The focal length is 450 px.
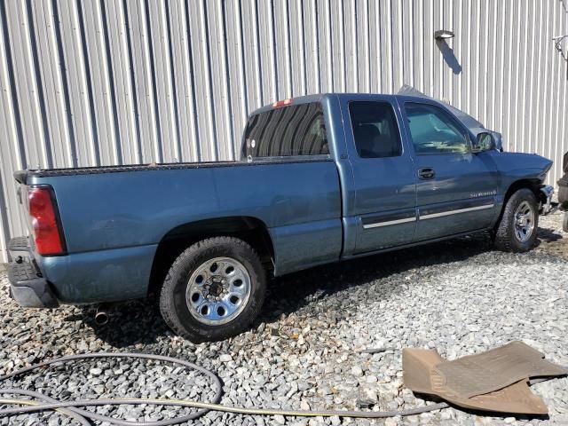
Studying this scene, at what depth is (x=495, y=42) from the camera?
9867 mm

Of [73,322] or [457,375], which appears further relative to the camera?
[73,322]

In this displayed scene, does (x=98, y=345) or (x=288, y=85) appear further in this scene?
(x=288, y=85)

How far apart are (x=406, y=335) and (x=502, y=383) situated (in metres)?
0.87

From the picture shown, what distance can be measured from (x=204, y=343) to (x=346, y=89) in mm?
5815

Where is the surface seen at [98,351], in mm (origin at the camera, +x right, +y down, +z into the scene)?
(-1408, 1045, 3402)

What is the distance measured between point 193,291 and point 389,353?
4.96 feet

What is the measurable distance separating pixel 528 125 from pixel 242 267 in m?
9.74

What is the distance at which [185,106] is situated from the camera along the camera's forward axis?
260 inches

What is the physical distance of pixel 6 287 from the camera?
5.05 m

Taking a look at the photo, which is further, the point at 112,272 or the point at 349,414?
the point at 112,272

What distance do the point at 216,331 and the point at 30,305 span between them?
4.21ft

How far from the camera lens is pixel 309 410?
2.66 metres

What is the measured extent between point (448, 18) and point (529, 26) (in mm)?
2654

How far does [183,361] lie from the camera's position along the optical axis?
3158 mm

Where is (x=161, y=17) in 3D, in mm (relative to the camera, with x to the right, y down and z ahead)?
(-1732, -2757, 6332)

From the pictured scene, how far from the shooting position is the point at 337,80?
25.8 feet

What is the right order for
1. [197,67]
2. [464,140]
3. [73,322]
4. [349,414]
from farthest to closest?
[197,67] > [464,140] > [73,322] > [349,414]

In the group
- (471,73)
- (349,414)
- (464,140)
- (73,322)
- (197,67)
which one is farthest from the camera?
(471,73)

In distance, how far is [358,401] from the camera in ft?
8.96

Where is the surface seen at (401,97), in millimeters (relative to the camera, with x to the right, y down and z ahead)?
(1195, -1177, 4566)

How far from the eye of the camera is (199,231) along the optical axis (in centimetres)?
343

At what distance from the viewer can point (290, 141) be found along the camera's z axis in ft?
14.4
